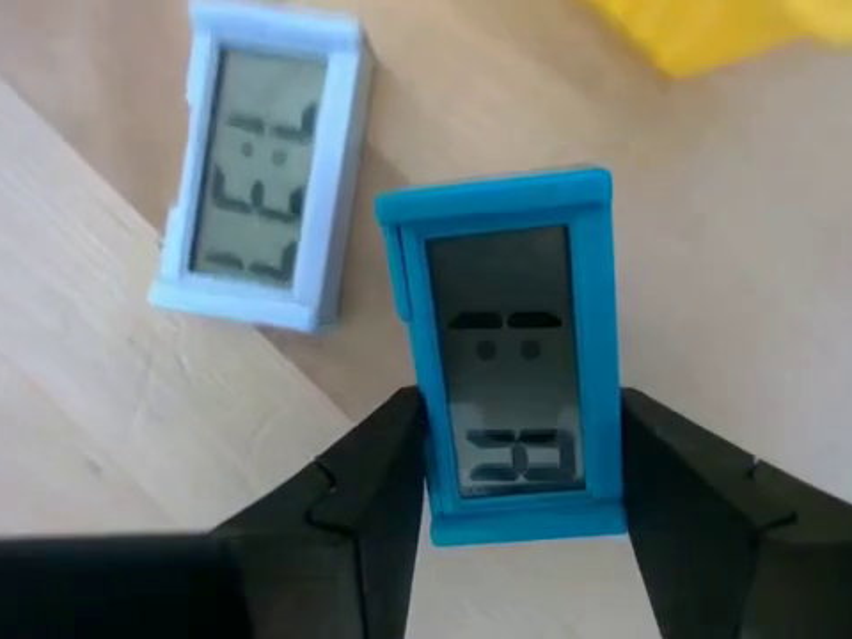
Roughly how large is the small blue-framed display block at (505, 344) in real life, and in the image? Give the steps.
Real size: about 6.0 cm
Edges: (492, 179), (522, 540)
Apparent size = sqrt((522 - 492)^2 + (540 - 179)^2) = 362 px
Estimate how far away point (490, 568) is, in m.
0.130
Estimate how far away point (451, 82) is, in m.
0.127
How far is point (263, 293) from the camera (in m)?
0.115
